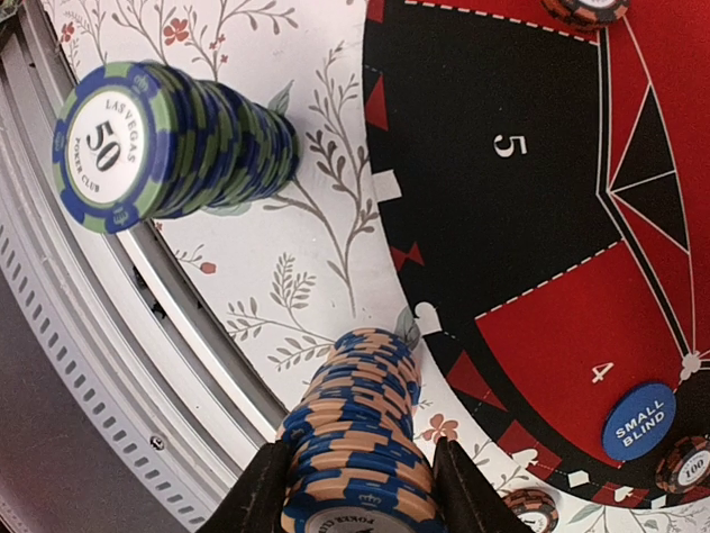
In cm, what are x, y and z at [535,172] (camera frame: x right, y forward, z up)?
(7.4, 14.2, 3.8)

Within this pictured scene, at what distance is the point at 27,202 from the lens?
7.08 inches

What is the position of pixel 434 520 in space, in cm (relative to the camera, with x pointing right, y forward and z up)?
(1.7, 6.9, -5.5)

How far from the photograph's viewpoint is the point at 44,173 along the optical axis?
0.176 m

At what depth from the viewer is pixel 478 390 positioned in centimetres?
16.2

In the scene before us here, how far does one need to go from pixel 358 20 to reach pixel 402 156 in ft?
0.210

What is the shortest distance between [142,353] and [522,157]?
0.697 ft

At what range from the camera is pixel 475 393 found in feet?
0.533

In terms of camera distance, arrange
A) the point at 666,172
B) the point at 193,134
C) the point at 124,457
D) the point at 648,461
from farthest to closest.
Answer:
the point at 124,457, the point at 648,461, the point at 666,172, the point at 193,134

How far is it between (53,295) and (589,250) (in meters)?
0.293

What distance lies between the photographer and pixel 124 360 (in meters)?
0.188

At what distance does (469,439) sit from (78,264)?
0.233 metres

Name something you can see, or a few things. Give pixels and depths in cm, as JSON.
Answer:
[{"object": "blue disc", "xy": [638, 422], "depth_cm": 15.1}]

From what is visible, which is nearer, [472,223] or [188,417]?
[472,223]

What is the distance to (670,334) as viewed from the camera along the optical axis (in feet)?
0.473

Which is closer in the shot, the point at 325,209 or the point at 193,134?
the point at 193,134

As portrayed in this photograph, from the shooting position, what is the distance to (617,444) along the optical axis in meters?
0.154

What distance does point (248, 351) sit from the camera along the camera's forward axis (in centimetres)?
17.6
